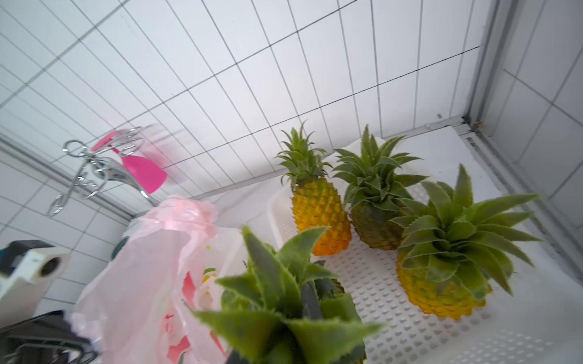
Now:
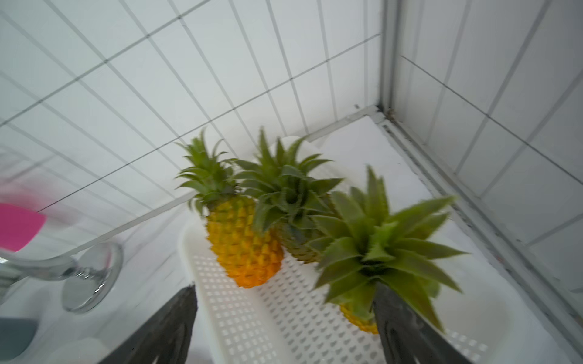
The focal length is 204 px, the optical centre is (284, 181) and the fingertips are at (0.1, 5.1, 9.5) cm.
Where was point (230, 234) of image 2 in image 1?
[314, 208]
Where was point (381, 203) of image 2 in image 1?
[468, 194]
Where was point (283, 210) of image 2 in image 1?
[371, 193]
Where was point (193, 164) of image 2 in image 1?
[289, 149]
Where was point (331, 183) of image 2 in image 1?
[414, 178]
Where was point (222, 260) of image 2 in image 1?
[302, 228]
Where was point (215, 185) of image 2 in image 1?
[308, 167]
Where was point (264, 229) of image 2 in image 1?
[350, 206]
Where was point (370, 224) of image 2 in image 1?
[457, 208]
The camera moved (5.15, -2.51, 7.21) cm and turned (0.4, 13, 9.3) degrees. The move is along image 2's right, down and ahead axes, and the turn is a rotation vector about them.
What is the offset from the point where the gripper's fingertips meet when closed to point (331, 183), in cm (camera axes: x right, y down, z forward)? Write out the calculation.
In image 1: (414, 178)
Lens distortion: small
Corrected for the turn = (414, 178) rotated by (-0.4, -13, -9.3) degrees = (355, 164)
Shift in x = 355 - 331 = 24 px
Pixels from centre = 355 - 284 = 71 px
Depth = (focal length · move right - pixels from centre · move ahead) / shift = (204 · 5.15 - 71 · 7.21) / 24 = (1050.6 - 511.91) / 24 = 538.69 / 24 = 22.4 cm
Right of the camera = (x - centre x) · depth / focal length = (331 - 284) · 22.4 / 204 = 5.2 cm
Down from the camera = (y - centre y) · depth / focal length = (183 - 181) · 22.4 / 204 = 0.2 cm
Offset = (right, down, depth) - fingertips = (5.2, 0.2, 22.4) - (0.1, 5.1, 9.5) = (5.1, -4.9, 12.9) cm
Would closing now pinch that exact spot? no
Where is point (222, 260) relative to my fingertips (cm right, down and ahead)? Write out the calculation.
In image 1: (302, 228)
Lens distortion: small
Corrected for the turn = (302, 228) rotated by (-0.4, -13, -9.3) degrees = (263, 230)
Shift in x = 263 - 222 = 41 px
Pixels from centre = 263 - 284 = -21 px
Depth = (focal length · move right - pixels from centre · move ahead) / shift = (204 · 5.15 - (-21) · 7.21) / 41 = (1050.6 - (-151.41)) / 41 = 1202.01 / 41 = 29.3 cm
Right of the camera ≈ -8.8 cm
Down from the camera ≈ 10.5 cm
Offset = (right, down, depth) - fingertips = (-8.8, 10.5, 29.3) - (0.1, 5.1, 9.5) = (-8.9, 5.4, 19.8) cm
Would closing now pinch that exact spot? no
